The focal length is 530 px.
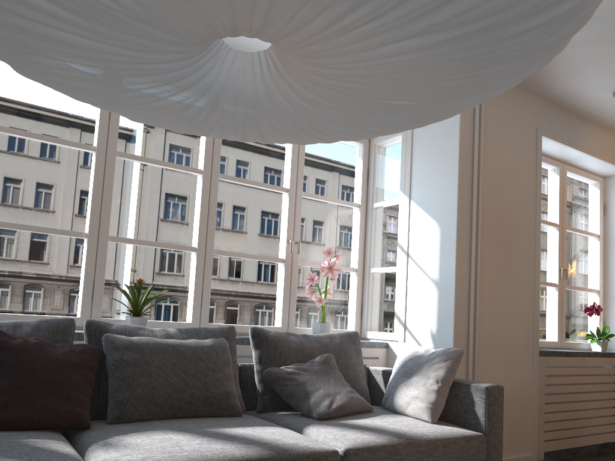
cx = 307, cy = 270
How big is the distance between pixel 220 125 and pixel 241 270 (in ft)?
171

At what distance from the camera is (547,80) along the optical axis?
3888 mm

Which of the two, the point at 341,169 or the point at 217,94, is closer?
the point at 217,94

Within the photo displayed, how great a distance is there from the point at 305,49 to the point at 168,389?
6.19 ft

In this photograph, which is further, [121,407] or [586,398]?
[586,398]

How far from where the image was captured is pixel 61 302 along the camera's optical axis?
5238cm

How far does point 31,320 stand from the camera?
8.15 ft

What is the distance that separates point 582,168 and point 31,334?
472cm

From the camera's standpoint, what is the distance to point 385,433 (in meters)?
2.52

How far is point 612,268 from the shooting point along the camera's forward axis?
501 cm

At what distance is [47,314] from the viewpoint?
170 ft

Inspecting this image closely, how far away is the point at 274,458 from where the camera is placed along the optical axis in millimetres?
2071

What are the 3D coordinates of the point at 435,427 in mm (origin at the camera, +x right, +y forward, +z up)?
(657, 2734, -810)

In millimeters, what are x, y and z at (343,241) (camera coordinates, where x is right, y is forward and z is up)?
(3620, 53796, 2981)

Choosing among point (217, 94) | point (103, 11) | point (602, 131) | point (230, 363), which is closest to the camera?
point (103, 11)

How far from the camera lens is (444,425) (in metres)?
2.82

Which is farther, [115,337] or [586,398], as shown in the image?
[586,398]

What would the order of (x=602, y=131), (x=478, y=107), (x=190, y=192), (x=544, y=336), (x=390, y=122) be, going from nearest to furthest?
(x=390, y=122) < (x=478, y=107) < (x=602, y=131) < (x=544, y=336) < (x=190, y=192)

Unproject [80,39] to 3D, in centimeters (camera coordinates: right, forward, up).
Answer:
(-44, 103, 45)

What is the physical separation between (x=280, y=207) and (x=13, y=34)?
53157mm

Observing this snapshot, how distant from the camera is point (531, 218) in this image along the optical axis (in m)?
4.06

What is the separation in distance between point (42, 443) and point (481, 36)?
6.31 ft

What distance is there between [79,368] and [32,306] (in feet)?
183
